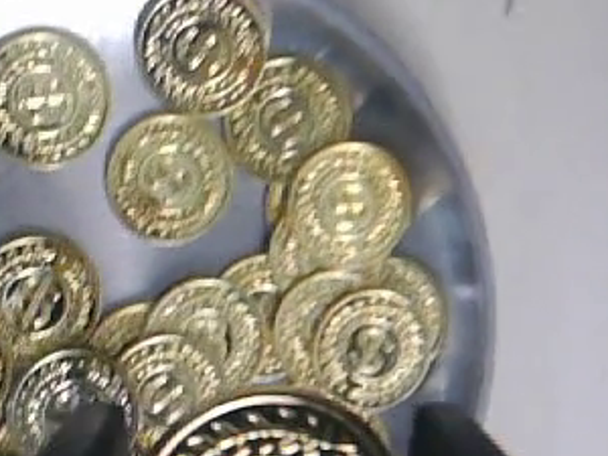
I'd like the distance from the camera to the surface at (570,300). 11.9 inches
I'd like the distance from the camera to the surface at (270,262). 10.9 inches
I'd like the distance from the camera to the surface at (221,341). 10.8 inches
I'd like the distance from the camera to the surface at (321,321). 10.9 inches
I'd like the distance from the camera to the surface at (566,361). 11.9 inches
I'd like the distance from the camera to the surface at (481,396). 11.3 inches
